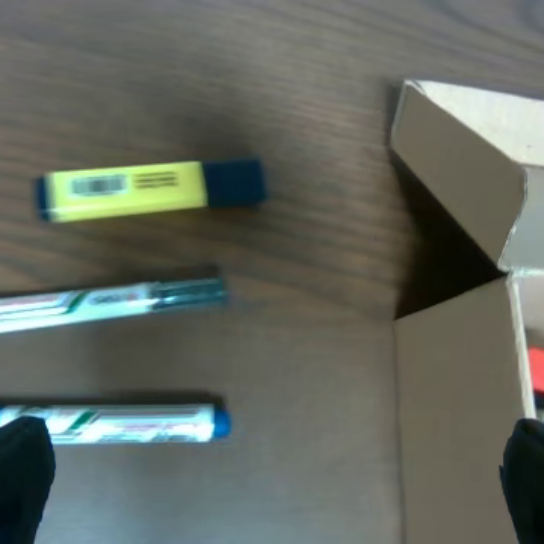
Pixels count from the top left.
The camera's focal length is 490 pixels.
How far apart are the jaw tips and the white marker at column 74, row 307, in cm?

16.0 cm

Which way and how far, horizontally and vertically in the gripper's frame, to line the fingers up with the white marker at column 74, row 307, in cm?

Left by 9.1 cm / down by 4.1 cm

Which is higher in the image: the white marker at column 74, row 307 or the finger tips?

The white marker at column 74, row 307

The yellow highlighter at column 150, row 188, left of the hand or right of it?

Left

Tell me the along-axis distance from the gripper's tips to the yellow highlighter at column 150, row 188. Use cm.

17.0 cm

